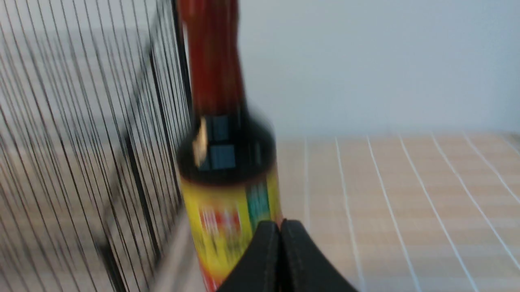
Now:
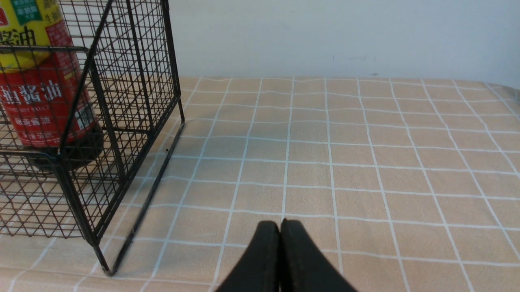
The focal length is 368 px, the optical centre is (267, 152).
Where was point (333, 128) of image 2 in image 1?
[350, 190]
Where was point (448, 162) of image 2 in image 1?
[465, 214]
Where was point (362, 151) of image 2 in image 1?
[380, 210]
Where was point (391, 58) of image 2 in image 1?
[399, 118]
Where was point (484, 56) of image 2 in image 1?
[488, 108]
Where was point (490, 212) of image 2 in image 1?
[513, 261]
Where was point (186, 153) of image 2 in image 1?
hidden
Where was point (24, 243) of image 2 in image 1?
out of view
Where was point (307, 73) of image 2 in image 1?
[321, 139]
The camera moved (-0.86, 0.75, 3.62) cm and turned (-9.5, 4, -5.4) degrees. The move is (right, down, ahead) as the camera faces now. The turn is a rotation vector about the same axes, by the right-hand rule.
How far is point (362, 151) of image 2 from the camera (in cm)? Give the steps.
Same point in image 1: (380, 210)
Lens distortion: small
Corrected for the turn = (380, 210) rotated by (9.5, -4, 5.4) degrees = (348, 157)
Shift in x = 348 − 362 = -14 px
Pixels from centre = 348 − 267 = 81 px
Depth = (focal length × move right − pixels from centre × move ahead) / shift = (368 × (-0.86) − 81 × 3.62) / (-14) = (-316.48 − 293.22) / (-14) = -609.7 / (-14) = 43.6 cm
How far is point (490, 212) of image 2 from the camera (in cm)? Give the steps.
Same point in image 1: (513, 261)
Lens distortion: small
Corrected for the turn = (513, 261) rotated by (9.5, -4, 5.4) degrees = (462, 214)
Shift in x = 462 − 490 = -28 px
Pixels from centre = 462 − 267 = 195 px
Depth = (focal length × move right − pixels from centre × move ahead) / shift = (368 × (-0.86) − 195 × 3.62) / (-28) = (-316.48 − 705.9) / (-28) = -1022.38 / (-28) = 36.5 cm
